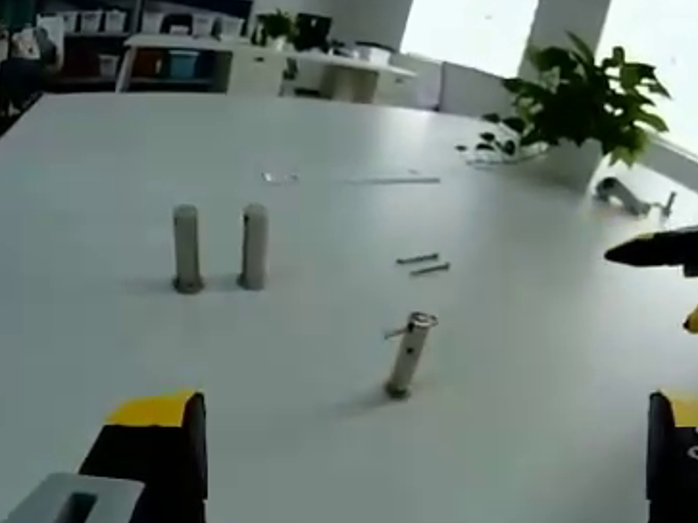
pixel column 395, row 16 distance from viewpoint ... 4.140 metres
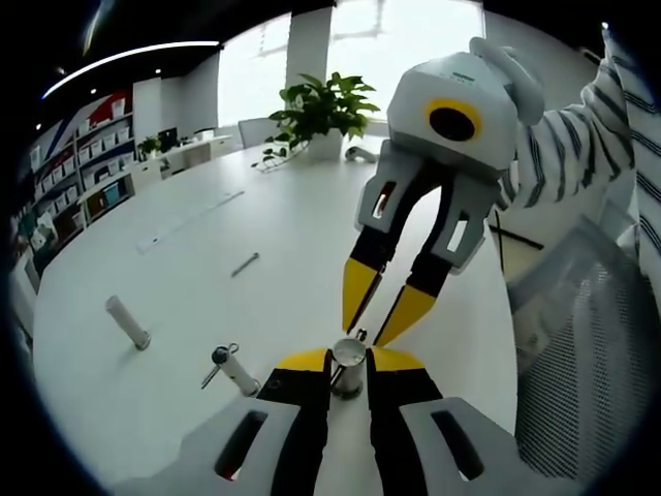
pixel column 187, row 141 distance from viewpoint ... 2.476 metres
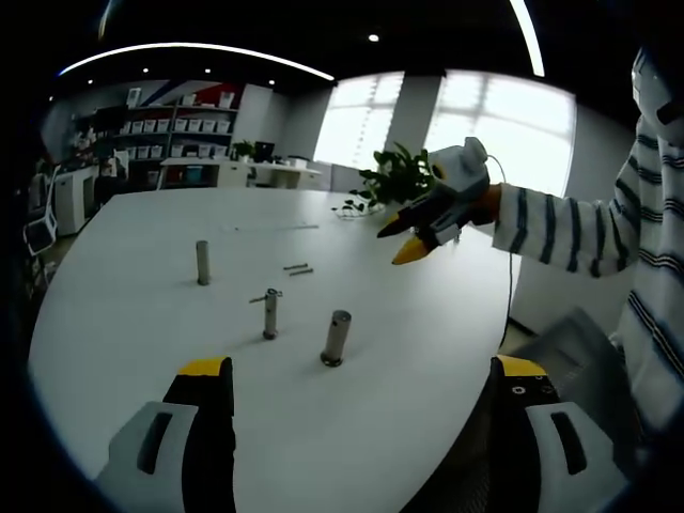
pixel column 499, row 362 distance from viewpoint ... 0.089 metres
